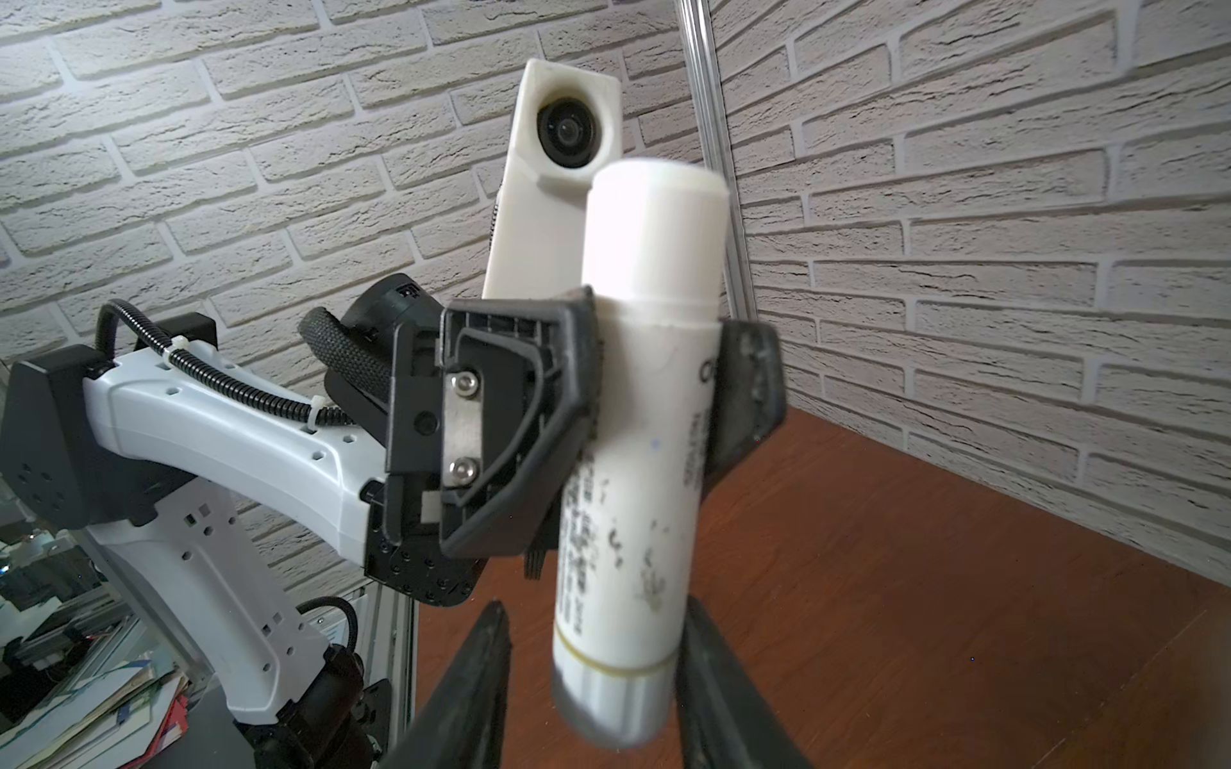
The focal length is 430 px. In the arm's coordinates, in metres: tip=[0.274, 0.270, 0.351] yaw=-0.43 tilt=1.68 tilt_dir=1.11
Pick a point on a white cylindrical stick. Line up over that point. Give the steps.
White cylindrical stick: pixel (640, 433)
Spot straight below the gripper: (584, 621)
Error right in the image ≈ 0.024 m
Error up in the image ≈ -0.013 m (measured in the arm's xy plane; from this camera angle, the point appears above the landing spot)
Image right, in the arm's axes = (cos(yaw), sin(yaw)) = (cos(-0.43), sin(-0.43)) = (0.909, -0.417)
Image up, in the arm's axes = (-sin(yaw), cos(yaw)) = (0.417, 0.909)
Move = error right · image right + error up · image up = 0.024 · (0.909, -0.417) + (-0.013) · (0.417, 0.909) = (0.016, -0.022) m
New position = tip + move = (0.274, 0.270) + (0.016, -0.022) = (0.290, 0.248) m
Length of the move = √(0.016² + (-0.022)²) = 0.027 m
Lined up already (within 0.02 m)? 0.027 ≥ 0.02, so no
